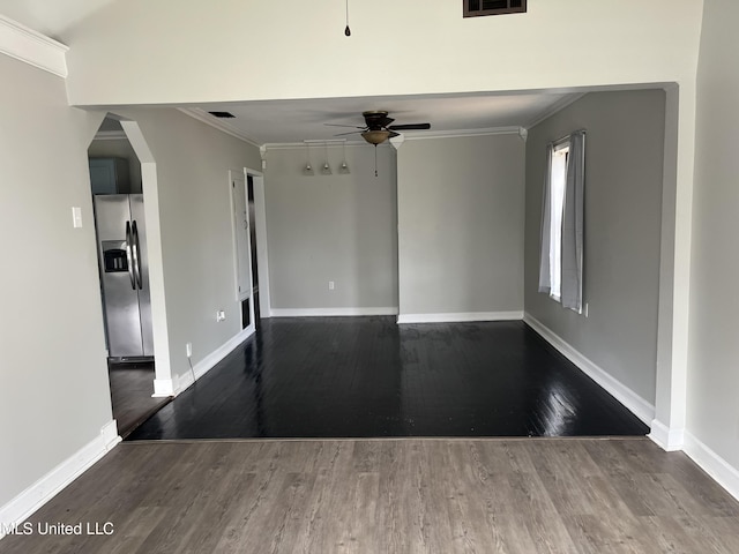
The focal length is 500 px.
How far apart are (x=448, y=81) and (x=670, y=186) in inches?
56.0

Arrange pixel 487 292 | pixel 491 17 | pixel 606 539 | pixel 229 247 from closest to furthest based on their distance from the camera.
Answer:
pixel 606 539 → pixel 491 17 → pixel 229 247 → pixel 487 292

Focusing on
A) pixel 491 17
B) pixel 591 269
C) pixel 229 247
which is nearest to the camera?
pixel 491 17

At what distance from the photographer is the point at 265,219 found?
6.98m

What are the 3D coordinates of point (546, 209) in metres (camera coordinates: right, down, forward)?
(1.79, -0.68, 5.01)

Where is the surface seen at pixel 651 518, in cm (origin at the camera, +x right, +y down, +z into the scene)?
(132, 113, 232)

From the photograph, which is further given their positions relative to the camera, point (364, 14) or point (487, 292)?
point (487, 292)

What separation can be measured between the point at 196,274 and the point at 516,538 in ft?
11.4

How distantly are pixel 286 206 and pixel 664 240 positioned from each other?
5024 mm

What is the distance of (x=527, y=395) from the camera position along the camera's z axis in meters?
3.92

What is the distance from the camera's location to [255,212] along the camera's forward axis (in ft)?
23.0

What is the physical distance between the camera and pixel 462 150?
628cm

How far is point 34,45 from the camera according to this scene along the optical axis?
2.58 metres

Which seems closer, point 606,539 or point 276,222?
point 606,539

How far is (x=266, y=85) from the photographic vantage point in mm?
2824

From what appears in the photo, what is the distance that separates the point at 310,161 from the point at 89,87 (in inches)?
162

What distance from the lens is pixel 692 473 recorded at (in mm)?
2686

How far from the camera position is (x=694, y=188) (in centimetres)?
277

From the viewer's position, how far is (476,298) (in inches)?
258

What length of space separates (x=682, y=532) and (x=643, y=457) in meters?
0.69

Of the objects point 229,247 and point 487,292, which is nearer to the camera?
point 229,247

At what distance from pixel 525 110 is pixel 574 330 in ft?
7.39

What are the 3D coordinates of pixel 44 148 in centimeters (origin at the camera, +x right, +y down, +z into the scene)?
(-175, -69, 267)
